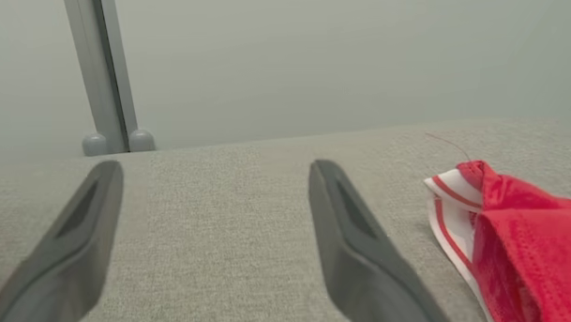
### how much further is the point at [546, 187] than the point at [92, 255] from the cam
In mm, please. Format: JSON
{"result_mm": 248}

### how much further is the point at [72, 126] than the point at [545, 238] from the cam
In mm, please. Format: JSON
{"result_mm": 471}

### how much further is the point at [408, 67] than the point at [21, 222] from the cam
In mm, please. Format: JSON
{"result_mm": 435}

